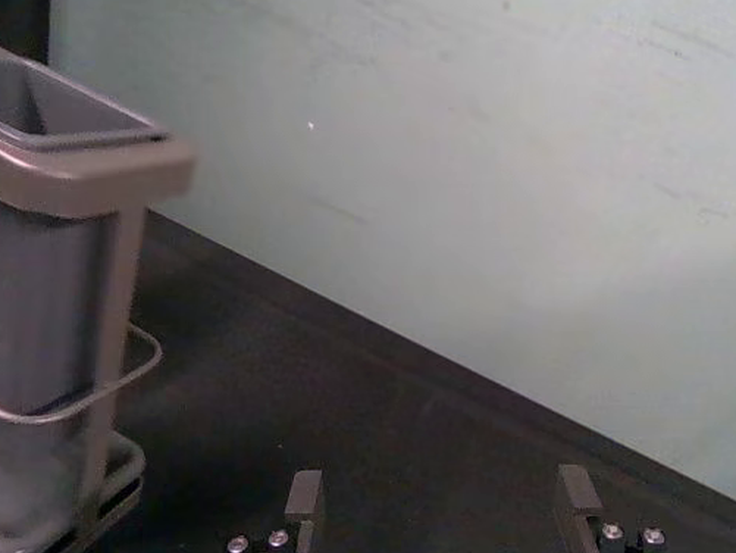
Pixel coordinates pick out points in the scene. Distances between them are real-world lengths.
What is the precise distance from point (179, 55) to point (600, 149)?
1.774 ft

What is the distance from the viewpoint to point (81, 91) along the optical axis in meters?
0.19

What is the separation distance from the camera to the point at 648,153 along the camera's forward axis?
60.0 cm

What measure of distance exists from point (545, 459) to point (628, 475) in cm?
6.0

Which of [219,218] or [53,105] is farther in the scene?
[219,218]

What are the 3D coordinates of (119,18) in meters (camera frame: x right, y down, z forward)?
(-0.328, -0.342, 0.778)

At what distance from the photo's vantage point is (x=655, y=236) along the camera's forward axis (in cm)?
62.5

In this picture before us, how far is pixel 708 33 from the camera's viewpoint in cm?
54.6

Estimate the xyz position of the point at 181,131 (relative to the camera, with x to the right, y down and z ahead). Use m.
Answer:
(-0.253, -0.198, 0.801)

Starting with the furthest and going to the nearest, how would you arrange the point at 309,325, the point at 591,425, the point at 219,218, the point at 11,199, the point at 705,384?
1. the point at 219,218
2. the point at 591,425
3. the point at 705,384
4. the point at 309,325
5. the point at 11,199

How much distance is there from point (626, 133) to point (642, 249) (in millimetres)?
131

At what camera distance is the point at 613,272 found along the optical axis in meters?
0.65

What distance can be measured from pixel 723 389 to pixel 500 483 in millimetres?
467

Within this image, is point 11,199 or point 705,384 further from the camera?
point 705,384

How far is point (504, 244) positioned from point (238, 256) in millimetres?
347

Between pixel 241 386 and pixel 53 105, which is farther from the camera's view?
pixel 241 386

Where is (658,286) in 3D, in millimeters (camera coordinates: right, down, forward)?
(332, 11, 641)

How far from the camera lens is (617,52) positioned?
1.902ft

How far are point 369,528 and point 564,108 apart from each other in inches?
19.72

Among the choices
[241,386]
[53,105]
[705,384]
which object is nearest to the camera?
[53,105]

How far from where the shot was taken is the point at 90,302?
18.3 centimetres

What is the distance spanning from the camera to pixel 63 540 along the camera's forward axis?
217mm

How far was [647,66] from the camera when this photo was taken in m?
0.57
